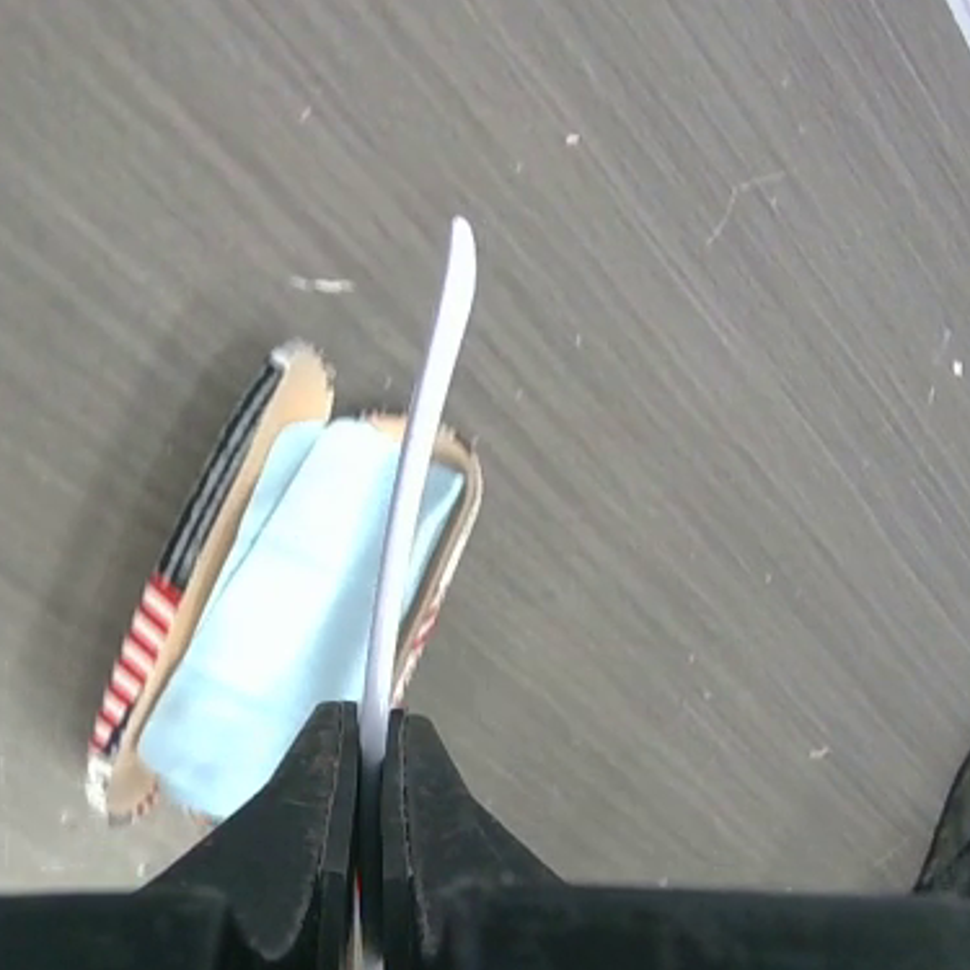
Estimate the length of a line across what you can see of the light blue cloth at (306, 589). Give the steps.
Real span ≈ 14.1 cm
Opposite edges: (206, 812), (378, 432)
Apparent span = √((378 − 206)² + (812 − 432)²) = 417 px
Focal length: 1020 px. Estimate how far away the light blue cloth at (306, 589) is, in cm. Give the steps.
Depth = focal length × real span ÷ apparent span = 1020 × 14.1 ÷ 417 = 34.5 cm
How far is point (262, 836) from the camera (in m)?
0.097
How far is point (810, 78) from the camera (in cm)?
44.5
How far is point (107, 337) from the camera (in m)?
0.324
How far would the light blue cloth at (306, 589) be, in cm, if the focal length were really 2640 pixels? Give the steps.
Depth = focal length × real span ÷ apparent span = 2640 × 14.1 ÷ 417 = 89.3 cm
